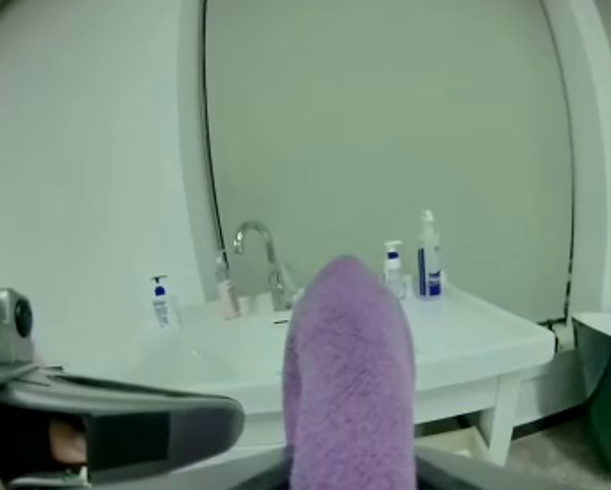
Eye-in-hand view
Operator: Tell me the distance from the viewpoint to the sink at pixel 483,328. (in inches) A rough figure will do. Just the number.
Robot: 15
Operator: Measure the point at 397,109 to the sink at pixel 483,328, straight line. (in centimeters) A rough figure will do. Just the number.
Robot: 86
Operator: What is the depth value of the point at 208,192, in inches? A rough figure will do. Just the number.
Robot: 39
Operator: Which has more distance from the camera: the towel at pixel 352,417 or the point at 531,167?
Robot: point at 531,167
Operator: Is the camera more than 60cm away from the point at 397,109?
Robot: yes
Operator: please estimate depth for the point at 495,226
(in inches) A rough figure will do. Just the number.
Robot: 37
